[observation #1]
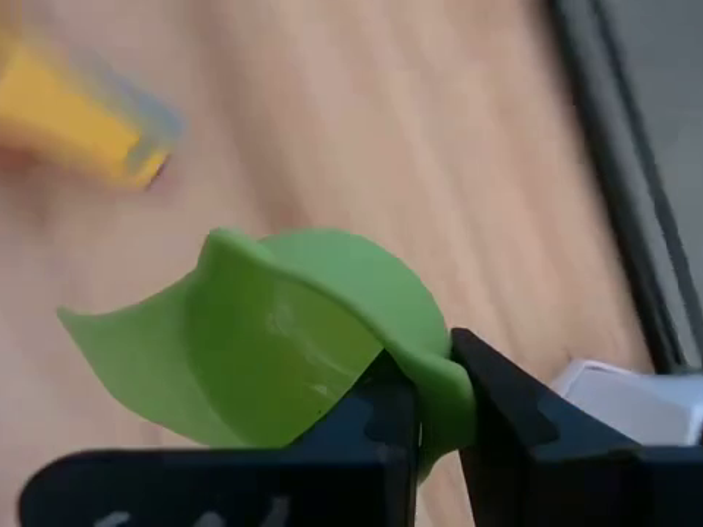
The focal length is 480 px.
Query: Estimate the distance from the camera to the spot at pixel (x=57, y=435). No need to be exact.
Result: Maybe 29 cm.
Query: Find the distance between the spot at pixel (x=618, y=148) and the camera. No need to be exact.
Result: Depth: 40 cm.
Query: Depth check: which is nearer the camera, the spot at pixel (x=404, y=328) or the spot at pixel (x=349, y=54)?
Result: The spot at pixel (x=404, y=328) is in front.
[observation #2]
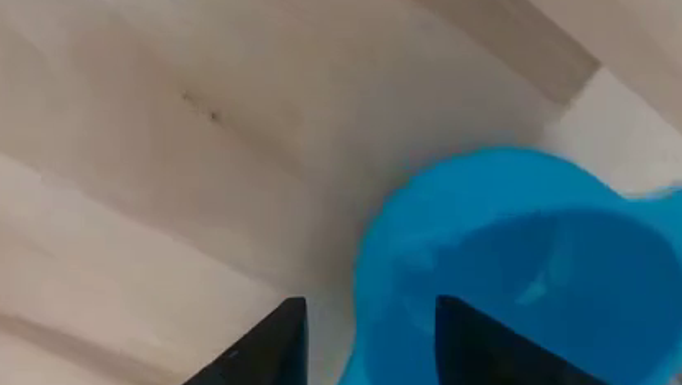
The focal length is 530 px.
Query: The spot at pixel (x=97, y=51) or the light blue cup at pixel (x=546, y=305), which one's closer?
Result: The spot at pixel (x=97, y=51) is closer.
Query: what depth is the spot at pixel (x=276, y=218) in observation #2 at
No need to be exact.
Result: I'd estimate 14 cm.
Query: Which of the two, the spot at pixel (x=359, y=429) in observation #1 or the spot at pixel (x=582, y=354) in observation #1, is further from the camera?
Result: The more distant is the spot at pixel (x=582, y=354) in observation #1.
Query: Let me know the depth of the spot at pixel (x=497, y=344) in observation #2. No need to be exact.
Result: Maybe 8 cm.
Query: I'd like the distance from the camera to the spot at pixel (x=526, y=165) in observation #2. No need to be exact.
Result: 13 cm.
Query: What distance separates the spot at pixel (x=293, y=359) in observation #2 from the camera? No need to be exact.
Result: About 8 cm from the camera.
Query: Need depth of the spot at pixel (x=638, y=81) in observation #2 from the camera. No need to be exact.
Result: The spot at pixel (x=638, y=81) in observation #2 sits about 14 cm away.
